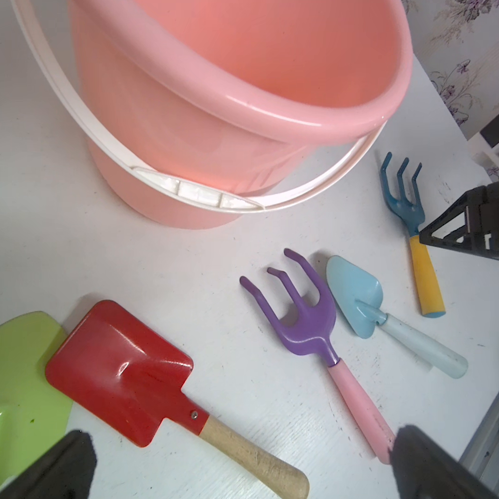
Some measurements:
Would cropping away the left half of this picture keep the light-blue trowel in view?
yes

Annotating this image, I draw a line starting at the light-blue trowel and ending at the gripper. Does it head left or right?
left

